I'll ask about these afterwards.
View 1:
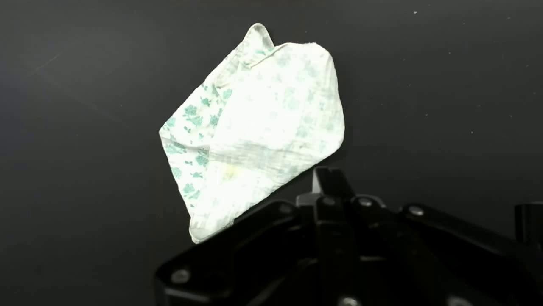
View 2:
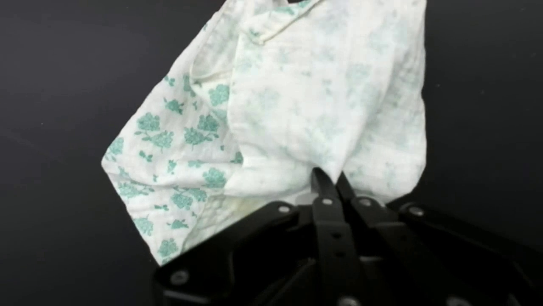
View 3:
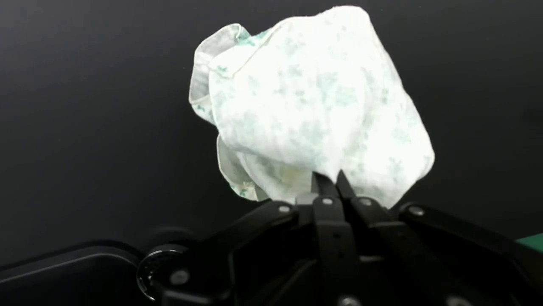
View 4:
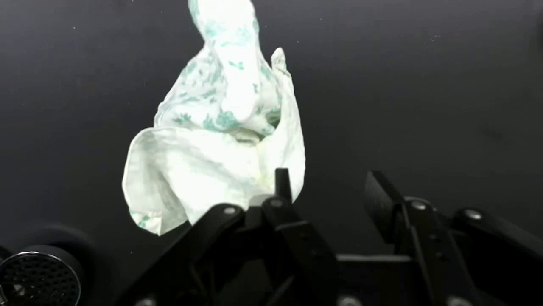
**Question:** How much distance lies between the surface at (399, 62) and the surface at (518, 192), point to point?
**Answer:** 9.9 in

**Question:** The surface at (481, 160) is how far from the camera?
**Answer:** 16.1 in

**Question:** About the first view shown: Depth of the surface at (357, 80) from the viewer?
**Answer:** 14.3 in

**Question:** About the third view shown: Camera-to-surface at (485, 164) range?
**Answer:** 18.4 in

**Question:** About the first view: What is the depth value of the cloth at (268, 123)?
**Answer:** 13.4 in

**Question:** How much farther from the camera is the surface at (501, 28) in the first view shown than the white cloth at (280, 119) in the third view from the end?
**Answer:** 7.0 in

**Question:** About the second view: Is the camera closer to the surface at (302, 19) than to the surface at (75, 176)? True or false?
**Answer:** true

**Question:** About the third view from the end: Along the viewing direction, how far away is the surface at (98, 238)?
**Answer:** 9.7 in

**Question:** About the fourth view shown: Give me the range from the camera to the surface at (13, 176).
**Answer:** 13.6 in

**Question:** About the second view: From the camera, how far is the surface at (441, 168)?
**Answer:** 8.7 in

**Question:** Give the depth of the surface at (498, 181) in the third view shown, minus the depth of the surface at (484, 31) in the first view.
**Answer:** 5.2 in

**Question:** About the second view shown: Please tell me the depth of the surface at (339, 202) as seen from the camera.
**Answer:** 5.0 in

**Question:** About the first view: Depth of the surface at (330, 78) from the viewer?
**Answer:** 12.9 in

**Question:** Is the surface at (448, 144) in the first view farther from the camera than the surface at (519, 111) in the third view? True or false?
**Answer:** false

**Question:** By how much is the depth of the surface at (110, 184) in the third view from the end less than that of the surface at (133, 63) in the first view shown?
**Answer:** 5.4 in

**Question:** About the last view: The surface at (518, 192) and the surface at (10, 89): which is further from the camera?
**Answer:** the surface at (518, 192)

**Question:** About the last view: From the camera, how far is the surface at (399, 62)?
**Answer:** 14.4 in

